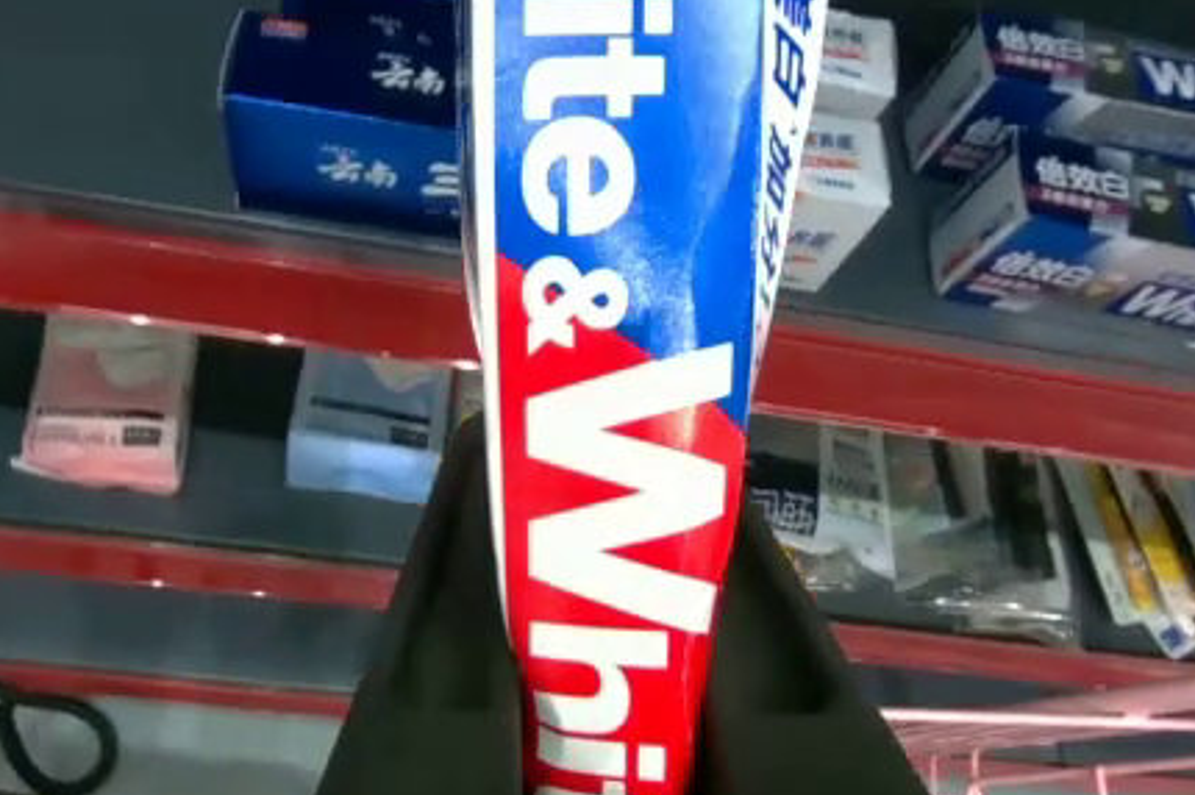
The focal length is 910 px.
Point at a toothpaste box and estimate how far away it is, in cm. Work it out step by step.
Location: (1096, 229)
Edges: (1159, 326), (1191, 168)
Apparent size = √((1191 - 1159)² + (326 - 168)²) = 161 px
Physical size ≈ 6.1 cm
Depth = focal length × physical size / apparent size = 910 × 6.1 / 161 = 34.5 cm
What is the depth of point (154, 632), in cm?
105.2
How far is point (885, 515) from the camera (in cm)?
69.7
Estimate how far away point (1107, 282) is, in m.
0.34
